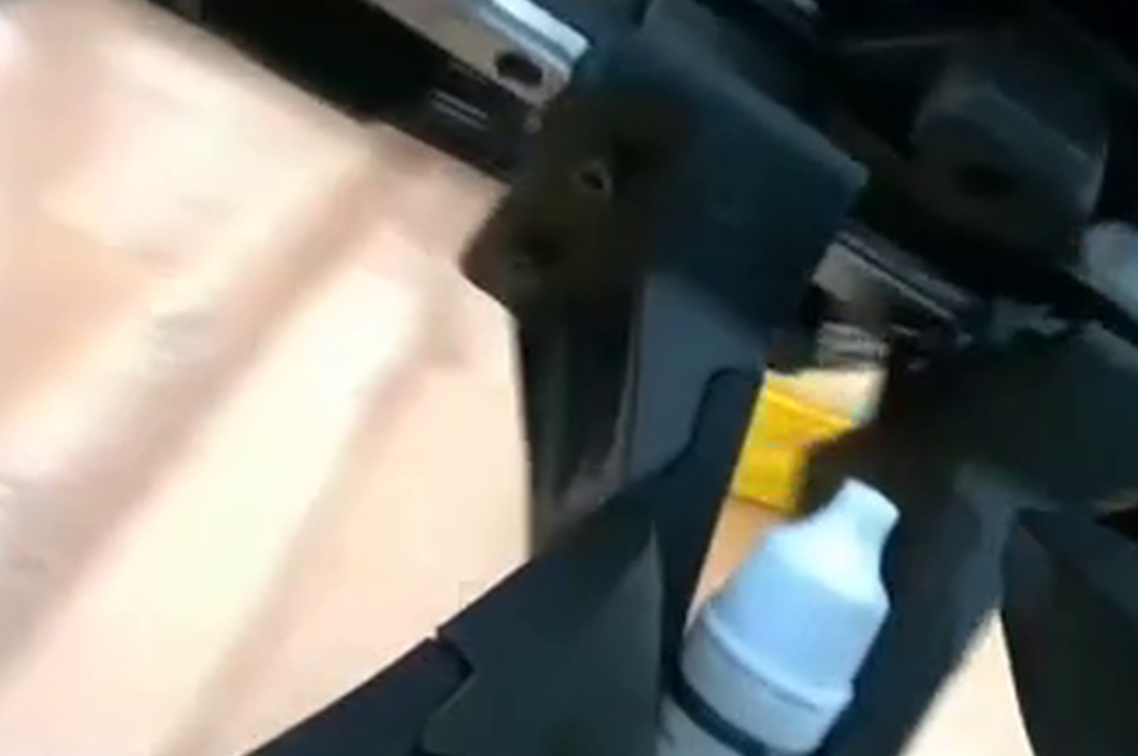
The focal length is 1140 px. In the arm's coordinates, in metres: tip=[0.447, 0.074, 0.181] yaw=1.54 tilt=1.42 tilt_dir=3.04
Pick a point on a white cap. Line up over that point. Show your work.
White cap: pixel (800, 607)
Going straight down, the gripper lands at: (825, 540)
Offset right in the picture ~ -0.001 m
Offset up in the picture ~ -0.007 m
Picture right, in the arm's axes = (cos(yaw), sin(yaw)) = (cos(1.54), sin(1.54)) = (0.031, 1.000)
Picture up, in the arm's axes = (-sin(yaw), cos(yaw)) = (-1.000, 0.031)
Move = offset right * picture right + offset up * picture up = -0.001 * (0.031, 1.000) + (-0.007) * (-1.000, 0.031) = (0.007, -0.001) m
Target = tip + move = (0.447, 0.074) + (0.007, -0.001) = (0.454, 0.073) m
Length of the move = sqrt(0.007**2 + (-0.001)**2) = 0.007 m
Lined up already (within 0.02 m)? 0.007 < 0.02, so yes
